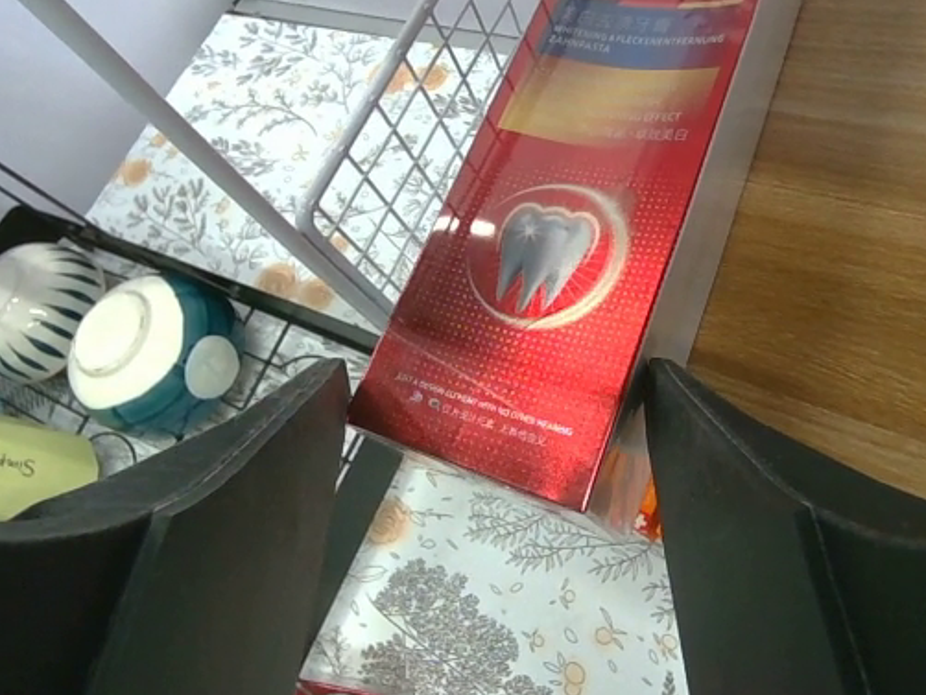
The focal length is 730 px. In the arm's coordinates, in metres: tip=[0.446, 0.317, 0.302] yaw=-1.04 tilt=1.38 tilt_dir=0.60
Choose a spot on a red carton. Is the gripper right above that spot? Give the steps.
Red carton: at (593, 168)
Where the gripper would land: (495, 377)
Gap right in the image ~ 0.024 m
Gap up in the image ~ 0.044 m
Image right, in the arm's axes = (cos(yaw), sin(yaw)) = (cos(-1.04), sin(-1.04)) = (0.506, -0.862)
Image up, in the arm's axes = (-sin(yaw), cos(yaw)) = (0.862, 0.506)
Move = gap right * image right + gap up * image up = 0.024 * (0.506, -0.862) + 0.044 * (0.862, 0.506) = (0.050, 0.002) m
New position = tip + move = (0.446, 0.317) + (0.050, 0.002) = (0.496, 0.319) m
Distance to move = sqrt(0.050**2 + 0.002**2) = 0.050 m
Lined up (within 0.02 m)? 0.050 >= 0.02, so no
